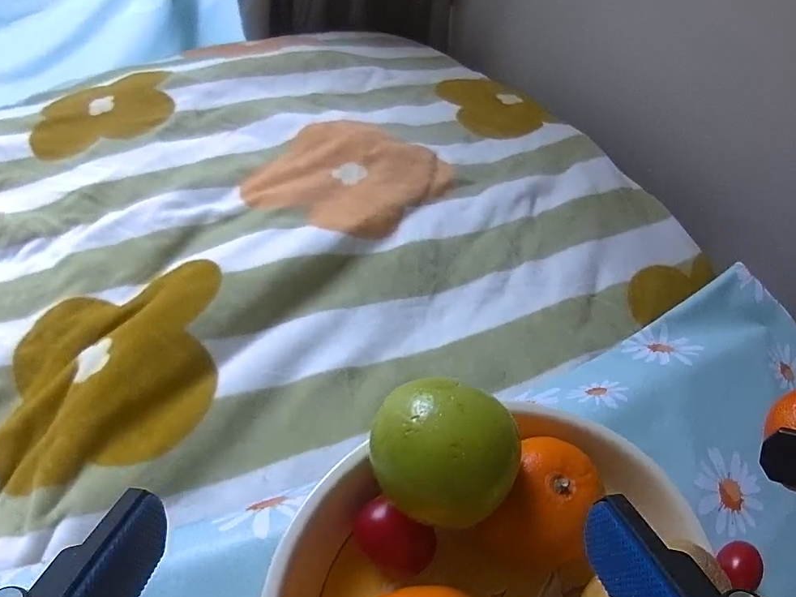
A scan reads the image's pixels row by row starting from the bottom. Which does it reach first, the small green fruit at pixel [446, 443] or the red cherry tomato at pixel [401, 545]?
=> the red cherry tomato
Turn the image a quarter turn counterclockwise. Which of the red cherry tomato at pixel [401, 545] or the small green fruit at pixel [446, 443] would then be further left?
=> the small green fruit
